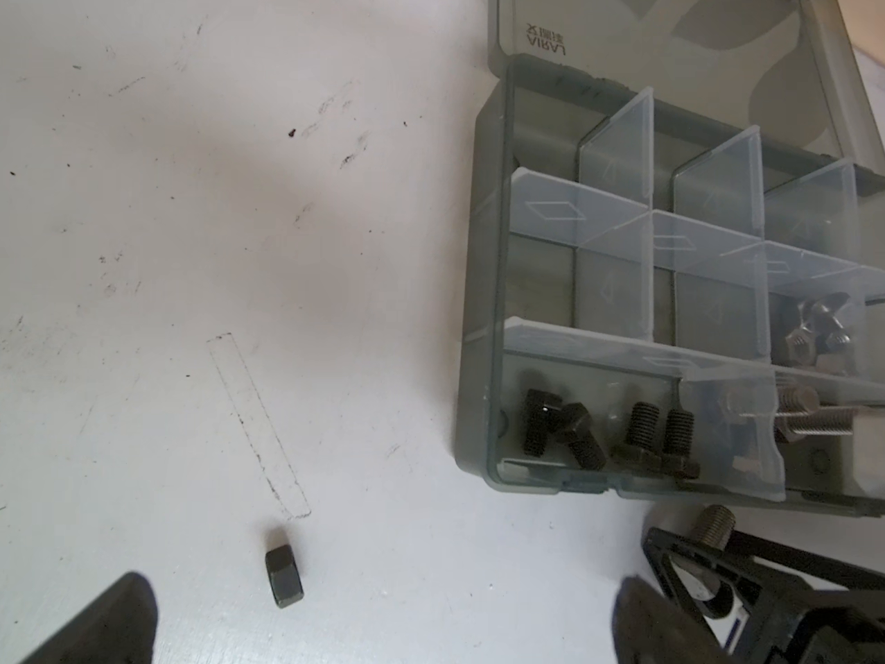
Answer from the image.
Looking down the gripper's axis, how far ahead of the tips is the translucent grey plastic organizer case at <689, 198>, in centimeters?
24.2 centimeters

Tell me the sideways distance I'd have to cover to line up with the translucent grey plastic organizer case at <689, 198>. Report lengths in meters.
right: 0.195 meters

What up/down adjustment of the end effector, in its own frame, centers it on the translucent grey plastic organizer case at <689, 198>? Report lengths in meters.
up: 0.030 meters

